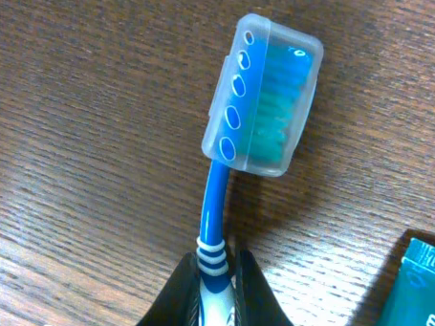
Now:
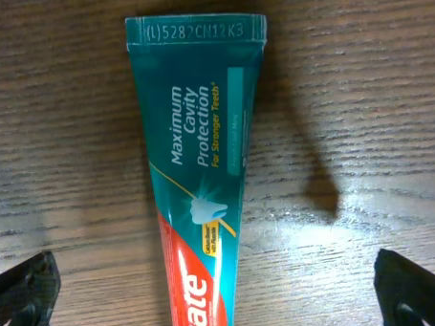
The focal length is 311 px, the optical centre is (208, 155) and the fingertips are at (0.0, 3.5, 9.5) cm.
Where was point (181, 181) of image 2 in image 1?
out of view
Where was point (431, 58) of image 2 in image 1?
out of view
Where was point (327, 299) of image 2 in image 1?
out of view
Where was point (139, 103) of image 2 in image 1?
[390, 309]
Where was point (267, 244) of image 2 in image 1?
out of view
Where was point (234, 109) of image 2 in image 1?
out of view
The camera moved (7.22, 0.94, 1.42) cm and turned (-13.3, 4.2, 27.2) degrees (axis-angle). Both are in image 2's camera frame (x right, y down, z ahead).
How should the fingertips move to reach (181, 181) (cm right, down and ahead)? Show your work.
Same point in image 1: out of view, so can't triangulate
Estimated depth ~ 8.3 cm
Right of the camera = (x - centre x) * depth / focal length = (181 - 208) * 8.3 / 311 = -0.7 cm
Down from the camera = (y - centre y) * depth / focal length = (181 - 155) * 8.3 / 311 = 0.7 cm
From the fingertips = (right, down, depth) - fingertips = (-0.7, 0.7, 8.3) - (0.0, 3.5, 9.5) = (-0.7, -2.8, -1.2) cm
If I closed now, would that point be between the fingertips? no
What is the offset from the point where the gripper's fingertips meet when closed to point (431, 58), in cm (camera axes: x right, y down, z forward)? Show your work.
Same point in image 1: out of view, so can't triangulate
Estimated depth ~ 9.1 cm
Right of the camera = (x - centre x) * depth / focal length = (431 - 208) * 9.1 / 311 = 6.5 cm
Down from the camera = (y - centre y) * depth / focal length = (58 - 155) * 9.1 / 311 = -2.8 cm
From the fingertips = (right, down, depth) - fingertips = (6.5, -2.8, 9.1) - (0.0, 3.5, 9.5) = (6.5, -6.3, -0.4) cm
If I closed now, would that point be between the fingertips? no
